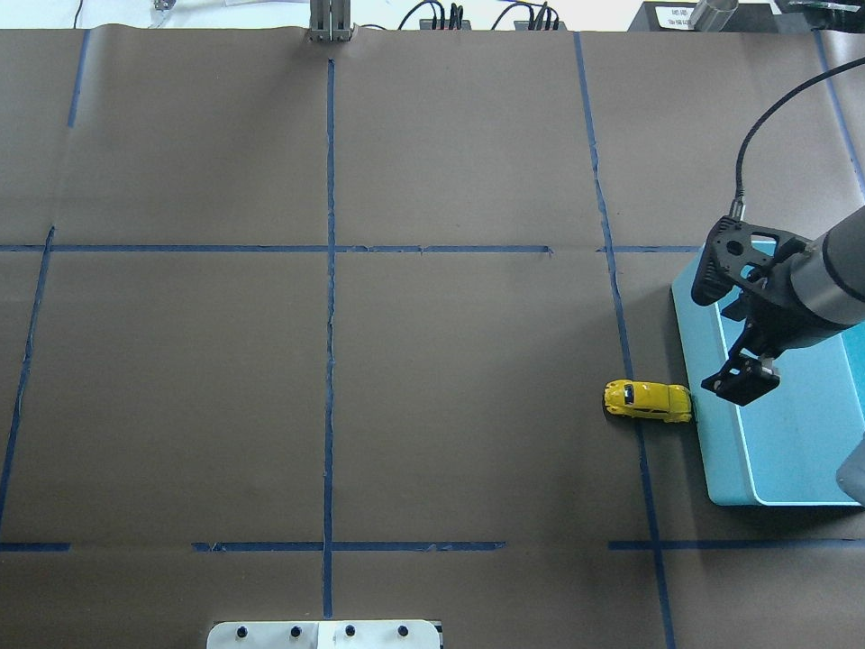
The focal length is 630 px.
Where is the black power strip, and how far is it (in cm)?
(550, 20), 112.8 cm
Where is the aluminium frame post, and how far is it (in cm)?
(329, 20), 99.0 cm
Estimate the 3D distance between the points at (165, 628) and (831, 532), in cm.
80.4
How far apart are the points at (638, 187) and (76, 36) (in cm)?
92.0
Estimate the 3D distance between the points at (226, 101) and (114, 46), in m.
0.214
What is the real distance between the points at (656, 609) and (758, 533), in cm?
16.3
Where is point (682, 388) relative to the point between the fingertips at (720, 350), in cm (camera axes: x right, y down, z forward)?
2.1, 5.3, 11.6
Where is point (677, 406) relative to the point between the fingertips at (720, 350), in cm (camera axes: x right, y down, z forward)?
0.8, 7.6, 10.5
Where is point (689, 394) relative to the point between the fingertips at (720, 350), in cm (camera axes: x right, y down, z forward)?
3.1, 6.1, 11.8
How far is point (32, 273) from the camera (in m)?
0.884
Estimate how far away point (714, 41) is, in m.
1.034
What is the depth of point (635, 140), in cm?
97.3
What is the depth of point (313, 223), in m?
0.910
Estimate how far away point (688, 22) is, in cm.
108.8
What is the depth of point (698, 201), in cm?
93.1
